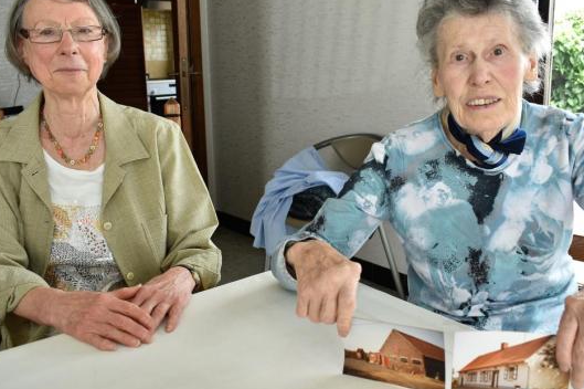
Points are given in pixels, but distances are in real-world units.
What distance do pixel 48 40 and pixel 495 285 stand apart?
119 centimetres

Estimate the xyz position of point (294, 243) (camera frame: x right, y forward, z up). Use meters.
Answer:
(0.00, 1.19, -0.09)

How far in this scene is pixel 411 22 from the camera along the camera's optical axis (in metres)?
2.97

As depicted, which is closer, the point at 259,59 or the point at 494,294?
the point at 494,294

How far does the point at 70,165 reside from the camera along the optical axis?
152 centimetres

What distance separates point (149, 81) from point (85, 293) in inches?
275

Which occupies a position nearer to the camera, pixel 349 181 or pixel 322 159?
pixel 349 181

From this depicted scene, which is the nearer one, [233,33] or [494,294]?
[494,294]

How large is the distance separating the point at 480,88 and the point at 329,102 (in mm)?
2349

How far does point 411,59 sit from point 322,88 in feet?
2.35

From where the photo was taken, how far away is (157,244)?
1.55 meters

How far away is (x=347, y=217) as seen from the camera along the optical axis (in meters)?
1.29

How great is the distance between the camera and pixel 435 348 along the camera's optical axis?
0.90m

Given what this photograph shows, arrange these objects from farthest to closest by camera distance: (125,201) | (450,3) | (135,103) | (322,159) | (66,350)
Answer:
1. (135,103)
2. (322,159)
3. (125,201)
4. (450,3)
5. (66,350)

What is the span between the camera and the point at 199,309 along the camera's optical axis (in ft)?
3.96

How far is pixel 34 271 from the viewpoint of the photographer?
1.49m

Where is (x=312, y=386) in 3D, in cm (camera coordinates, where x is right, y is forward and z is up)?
(3, 92, -28)

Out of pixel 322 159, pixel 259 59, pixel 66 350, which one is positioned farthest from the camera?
pixel 259 59

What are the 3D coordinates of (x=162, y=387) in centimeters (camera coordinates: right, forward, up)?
(-19, 93, -29)

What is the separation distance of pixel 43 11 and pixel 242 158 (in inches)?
114

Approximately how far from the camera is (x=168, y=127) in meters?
1.62

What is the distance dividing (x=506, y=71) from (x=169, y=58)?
26.0 feet

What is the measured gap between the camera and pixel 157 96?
7842 millimetres
